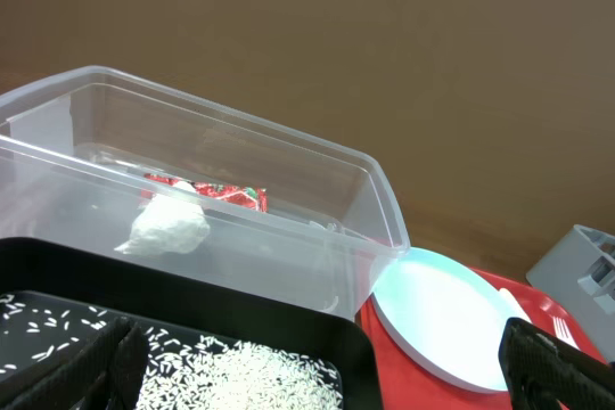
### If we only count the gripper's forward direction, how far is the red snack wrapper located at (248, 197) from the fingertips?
Around 30.9 cm.

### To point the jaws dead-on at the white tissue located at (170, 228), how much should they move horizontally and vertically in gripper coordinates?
Left by 10.7 cm, down by 5.5 cm.

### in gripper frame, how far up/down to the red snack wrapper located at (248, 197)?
Down by 10.3 cm.

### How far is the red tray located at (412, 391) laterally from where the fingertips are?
Right by 7.3 cm.

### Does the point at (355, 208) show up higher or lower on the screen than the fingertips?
Higher.

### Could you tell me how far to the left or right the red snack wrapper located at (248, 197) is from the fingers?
Left by 8.6 cm.

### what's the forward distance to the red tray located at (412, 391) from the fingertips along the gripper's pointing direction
Around 13.3 cm.

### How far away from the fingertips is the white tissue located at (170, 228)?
Around 19.4 cm.

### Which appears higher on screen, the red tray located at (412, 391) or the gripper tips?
The gripper tips.

